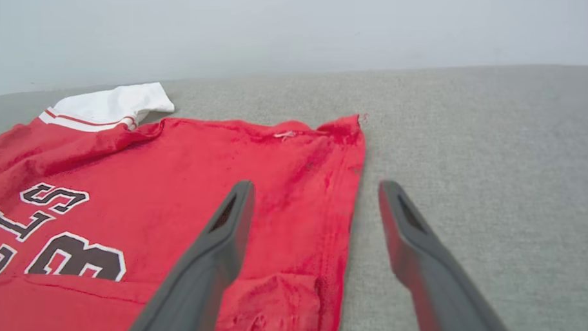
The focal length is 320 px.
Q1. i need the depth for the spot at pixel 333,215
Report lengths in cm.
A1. Its depth is about 20.8 centimeters.

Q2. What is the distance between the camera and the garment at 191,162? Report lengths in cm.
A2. Looks like 27.9 centimeters.

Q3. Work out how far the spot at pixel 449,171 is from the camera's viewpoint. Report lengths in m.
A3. Roughly 0.226 meters from the viewpoint.

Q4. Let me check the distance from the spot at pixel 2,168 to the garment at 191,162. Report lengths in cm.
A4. approx 20.5 centimeters

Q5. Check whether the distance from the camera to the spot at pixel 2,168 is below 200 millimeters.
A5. no

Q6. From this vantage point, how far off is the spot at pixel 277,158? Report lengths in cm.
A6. Roughly 25.5 centimeters from the viewpoint.

